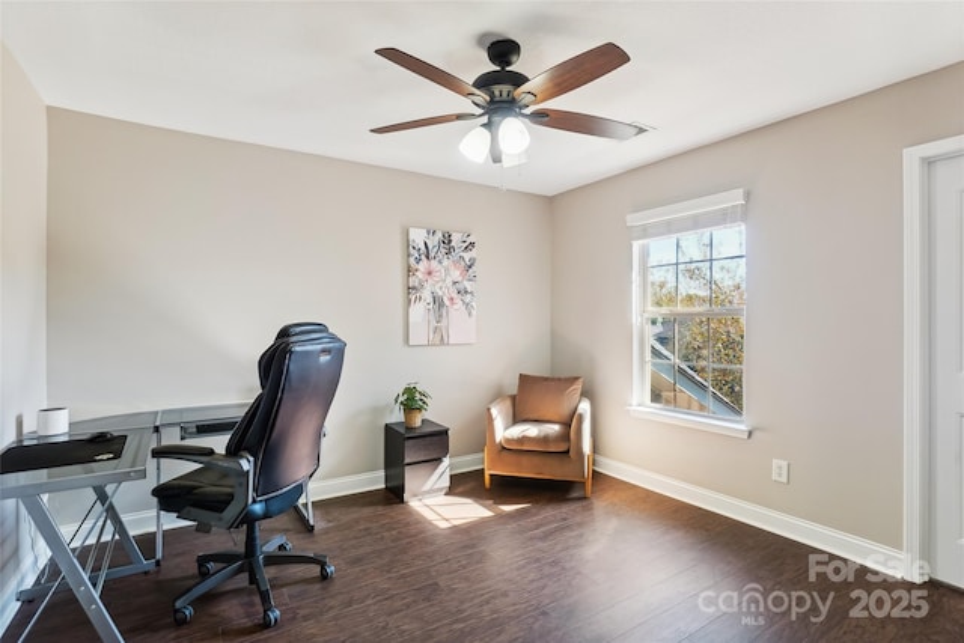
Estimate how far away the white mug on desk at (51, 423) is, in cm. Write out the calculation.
Edges: (36, 421), (70, 421)
True size ~ 16.2 cm
Size in pixels = 70 - 36 = 34 px
Focal length ~ 480 px
Depth = focal length * true size / size in pixels = 480 * 16.2 / 34 = 228.7 cm
